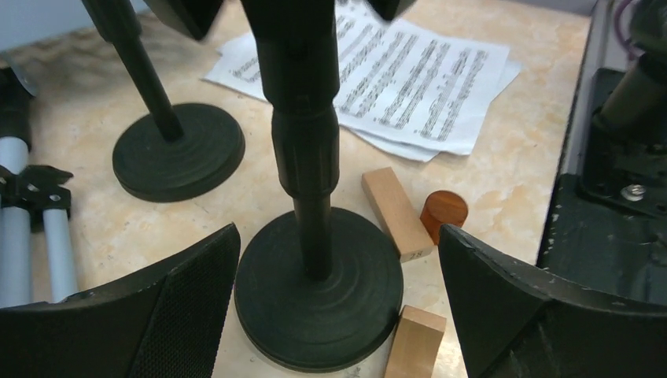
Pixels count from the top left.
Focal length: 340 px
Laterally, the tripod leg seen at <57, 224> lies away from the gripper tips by 19.8 cm to the left.
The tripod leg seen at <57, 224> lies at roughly 23.5 cm from the camera.
